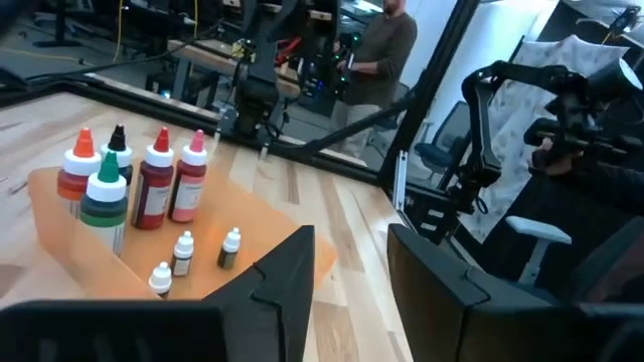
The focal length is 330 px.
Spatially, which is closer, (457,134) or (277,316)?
(277,316)

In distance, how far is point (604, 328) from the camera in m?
0.034

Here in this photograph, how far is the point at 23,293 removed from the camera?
26.6 cm

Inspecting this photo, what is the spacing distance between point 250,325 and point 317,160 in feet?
2.552

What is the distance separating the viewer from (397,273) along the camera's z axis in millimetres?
92

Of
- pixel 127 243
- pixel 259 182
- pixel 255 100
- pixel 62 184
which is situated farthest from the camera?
pixel 255 100

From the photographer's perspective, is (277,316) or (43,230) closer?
(277,316)

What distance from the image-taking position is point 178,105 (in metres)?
0.846

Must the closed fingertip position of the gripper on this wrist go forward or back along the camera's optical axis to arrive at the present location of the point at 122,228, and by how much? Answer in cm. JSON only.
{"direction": "forward", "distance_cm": 19.0}

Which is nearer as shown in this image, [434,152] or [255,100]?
[255,100]

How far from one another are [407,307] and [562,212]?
2337 mm

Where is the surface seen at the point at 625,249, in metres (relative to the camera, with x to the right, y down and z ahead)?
(1.073, 0.233, 1.148)

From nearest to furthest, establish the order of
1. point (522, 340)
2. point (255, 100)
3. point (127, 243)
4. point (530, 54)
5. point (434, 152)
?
1. point (522, 340)
2. point (127, 243)
3. point (255, 100)
4. point (530, 54)
5. point (434, 152)

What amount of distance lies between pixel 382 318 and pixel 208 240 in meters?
0.238

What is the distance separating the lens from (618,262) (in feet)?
3.822

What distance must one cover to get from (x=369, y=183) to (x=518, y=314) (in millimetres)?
817

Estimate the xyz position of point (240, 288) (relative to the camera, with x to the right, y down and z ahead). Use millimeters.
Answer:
(-16, 21, 64)

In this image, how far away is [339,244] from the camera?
52.2 centimetres

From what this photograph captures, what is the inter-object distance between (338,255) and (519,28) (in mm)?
3817

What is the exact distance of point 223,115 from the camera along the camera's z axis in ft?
2.746

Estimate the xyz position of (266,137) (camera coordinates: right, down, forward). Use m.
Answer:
(-0.140, -0.114, 0.789)

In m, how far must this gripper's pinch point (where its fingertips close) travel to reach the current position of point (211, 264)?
0.309

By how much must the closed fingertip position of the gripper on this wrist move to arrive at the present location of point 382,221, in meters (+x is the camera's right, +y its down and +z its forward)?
(0.110, 0.058, 0.560)

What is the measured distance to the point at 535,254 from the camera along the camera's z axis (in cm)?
131.4

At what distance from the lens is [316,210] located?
0.602m

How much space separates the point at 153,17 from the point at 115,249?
160.94 inches

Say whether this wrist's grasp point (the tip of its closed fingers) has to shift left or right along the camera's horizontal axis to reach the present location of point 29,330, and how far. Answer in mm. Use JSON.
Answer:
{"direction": "left", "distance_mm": 42}
